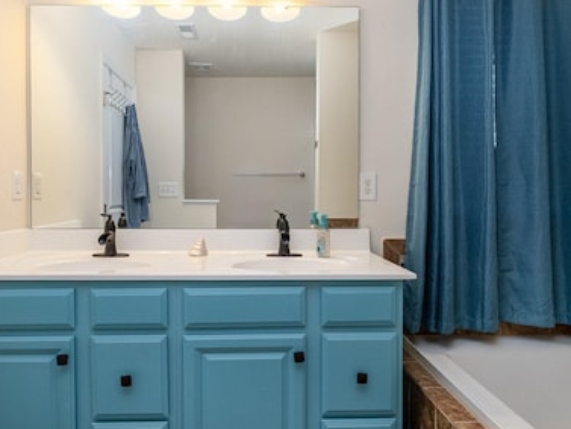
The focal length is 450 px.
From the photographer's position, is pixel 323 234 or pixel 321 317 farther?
pixel 323 234

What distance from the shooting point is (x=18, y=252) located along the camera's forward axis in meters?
1.82

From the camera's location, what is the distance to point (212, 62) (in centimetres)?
198

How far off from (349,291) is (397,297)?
0.17 m

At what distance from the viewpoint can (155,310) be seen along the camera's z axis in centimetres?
147

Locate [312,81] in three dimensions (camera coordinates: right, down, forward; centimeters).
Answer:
(12, -60, 200)

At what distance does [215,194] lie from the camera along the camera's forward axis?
6.62 ft

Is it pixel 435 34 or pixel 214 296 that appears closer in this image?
pixel 214 296

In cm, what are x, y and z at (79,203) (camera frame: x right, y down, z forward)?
(-91, -5, 195)

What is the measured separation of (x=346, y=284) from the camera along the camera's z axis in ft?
5.02

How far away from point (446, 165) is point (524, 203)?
1.17ft

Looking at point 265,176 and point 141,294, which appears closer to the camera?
point 141,294

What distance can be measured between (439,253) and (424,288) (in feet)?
0.51

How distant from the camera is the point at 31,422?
145 cm

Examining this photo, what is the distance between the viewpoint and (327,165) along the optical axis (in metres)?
2.03

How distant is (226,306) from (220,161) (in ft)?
2.49

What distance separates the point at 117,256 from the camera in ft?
6.11

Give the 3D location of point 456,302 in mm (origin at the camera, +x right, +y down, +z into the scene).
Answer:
(691, 353, 1910)

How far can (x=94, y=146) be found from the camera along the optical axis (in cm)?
195

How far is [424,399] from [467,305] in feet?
1.62

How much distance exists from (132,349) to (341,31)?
1.54 meters
